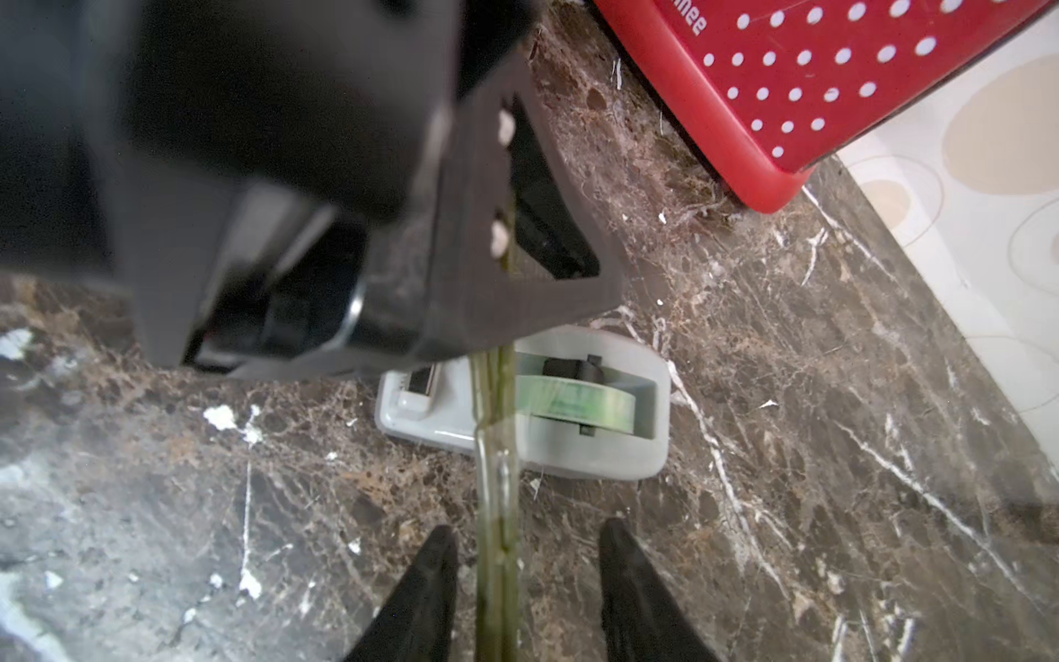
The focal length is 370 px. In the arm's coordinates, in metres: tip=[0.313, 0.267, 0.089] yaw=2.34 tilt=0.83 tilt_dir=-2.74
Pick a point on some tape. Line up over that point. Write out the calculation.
Tape: pixel (560, 398)
Going straight down, the gripper lands at: (466, 504)
Error right in the image ≈ 0.019 m
Error up in the image ≈ 0.037 m
Image right, in the arm's axes = (cos(yaw), sin(yaw)) = (cos(2.34), sin(2.34)) = (-0.696, 0.718)
Image up, in the arm's axes = (-sin(yaw), cos(yaw)) = (-0.718, -0.696)
Move = error right * image right + error up * image up = 0.019 * (-0.696, 0.718) + 0.037 * (-0.718, -0.696) = (-0.040, -0.012) m
Target = tip + move = (0.313, 0.267) + (-0.040, -0.012) = (0.273, 0.255) m
Distance to move = sqrt((-0.040)^2 + (-0.012)^2) = 0.042 m
Already lined up (within 0.02 m)? 0.042 >= 0.02, so no
